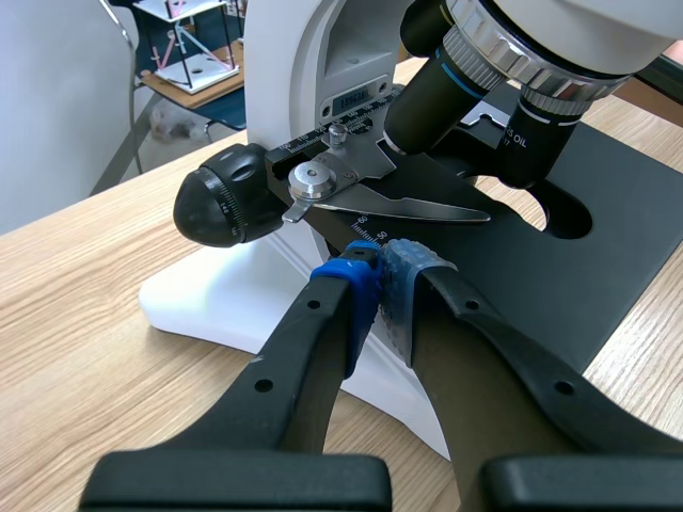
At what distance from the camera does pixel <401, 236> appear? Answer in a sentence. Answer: It's about 14.9 cm away.
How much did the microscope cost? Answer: The photo gives no way to tell what the microscope cost.
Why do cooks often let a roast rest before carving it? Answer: Resting helps the meat hold on to its juices when it is cut.
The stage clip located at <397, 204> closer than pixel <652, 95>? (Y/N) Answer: Y
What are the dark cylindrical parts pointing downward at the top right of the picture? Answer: They are the objective lenses of a microscope.
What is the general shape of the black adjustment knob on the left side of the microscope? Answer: The knob is roughly cylindrical with rounded edges.
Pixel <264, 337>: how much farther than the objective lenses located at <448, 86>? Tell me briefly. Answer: About 14.7 cm further away.
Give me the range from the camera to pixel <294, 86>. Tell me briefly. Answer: Around 19.0 cm.
